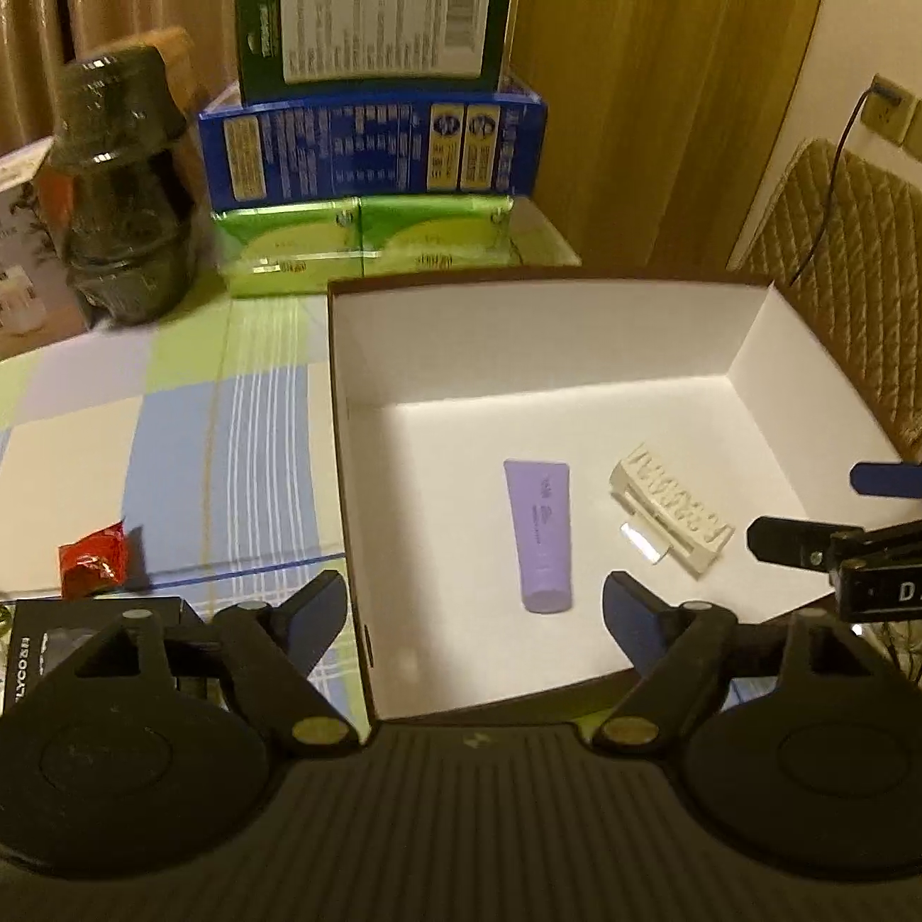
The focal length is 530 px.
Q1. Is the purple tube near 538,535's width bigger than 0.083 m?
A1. nope

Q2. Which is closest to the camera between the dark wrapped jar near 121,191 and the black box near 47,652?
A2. black box

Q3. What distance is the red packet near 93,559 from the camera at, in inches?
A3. 10.3

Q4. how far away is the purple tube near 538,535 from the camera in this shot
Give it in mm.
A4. 310

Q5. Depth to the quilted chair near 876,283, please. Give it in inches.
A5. 21.3

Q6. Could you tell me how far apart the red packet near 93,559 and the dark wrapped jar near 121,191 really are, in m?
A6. 0.291

